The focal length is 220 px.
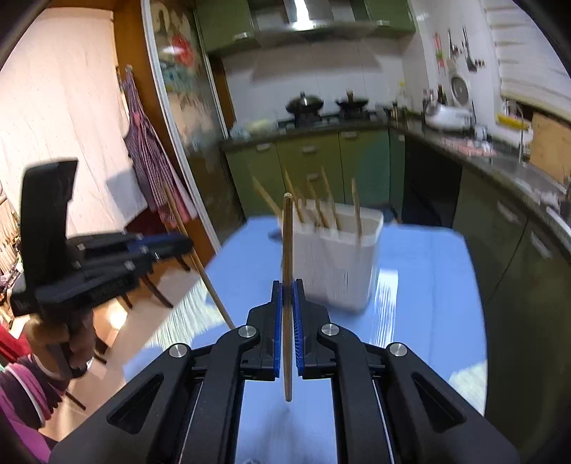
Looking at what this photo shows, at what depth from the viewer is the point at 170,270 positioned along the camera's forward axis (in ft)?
5.74

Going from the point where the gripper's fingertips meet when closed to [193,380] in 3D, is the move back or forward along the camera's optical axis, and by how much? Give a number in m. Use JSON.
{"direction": "back", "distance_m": 0.070}

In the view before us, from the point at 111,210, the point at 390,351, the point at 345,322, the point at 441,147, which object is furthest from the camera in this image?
the point at 111,210

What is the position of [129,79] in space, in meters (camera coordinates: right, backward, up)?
(-0.868, -0.763, 0.878)

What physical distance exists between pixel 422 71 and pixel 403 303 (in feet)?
6.37

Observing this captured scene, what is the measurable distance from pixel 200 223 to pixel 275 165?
0.72m

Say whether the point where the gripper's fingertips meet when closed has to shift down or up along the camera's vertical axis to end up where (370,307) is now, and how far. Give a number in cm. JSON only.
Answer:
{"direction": "down", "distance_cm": 8.6}

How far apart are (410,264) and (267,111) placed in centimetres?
193.0

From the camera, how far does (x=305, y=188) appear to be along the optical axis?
1.73 m

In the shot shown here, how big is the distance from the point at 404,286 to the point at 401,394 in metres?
0.37

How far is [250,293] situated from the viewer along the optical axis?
426 mm

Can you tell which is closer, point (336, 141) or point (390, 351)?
point (390, 351)

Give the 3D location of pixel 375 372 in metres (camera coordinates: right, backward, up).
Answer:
(0.033, -0.063, -0.049)

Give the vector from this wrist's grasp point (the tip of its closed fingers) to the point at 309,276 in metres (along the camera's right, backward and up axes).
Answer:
(0.041, -0.222, -0.030)

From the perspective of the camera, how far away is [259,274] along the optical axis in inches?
18.40

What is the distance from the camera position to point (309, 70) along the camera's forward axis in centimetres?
157.5

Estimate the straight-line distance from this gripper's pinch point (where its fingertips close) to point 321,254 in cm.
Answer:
17.9

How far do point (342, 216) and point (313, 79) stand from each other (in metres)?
1.92

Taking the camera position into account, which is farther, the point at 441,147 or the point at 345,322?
the point at 441,147

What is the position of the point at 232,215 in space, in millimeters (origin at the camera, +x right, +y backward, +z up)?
(-404, -1702, 162)

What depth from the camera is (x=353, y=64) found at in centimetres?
149.0

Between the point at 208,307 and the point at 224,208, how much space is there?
1.24 meters

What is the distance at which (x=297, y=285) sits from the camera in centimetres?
11.3

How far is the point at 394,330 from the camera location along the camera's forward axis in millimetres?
293

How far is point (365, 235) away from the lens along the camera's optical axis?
0.30 m

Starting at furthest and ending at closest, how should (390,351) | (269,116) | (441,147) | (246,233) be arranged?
(269,116) > (441,147) > (246,233) > (390,351)

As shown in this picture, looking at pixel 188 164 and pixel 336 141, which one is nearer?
pixel 188 164
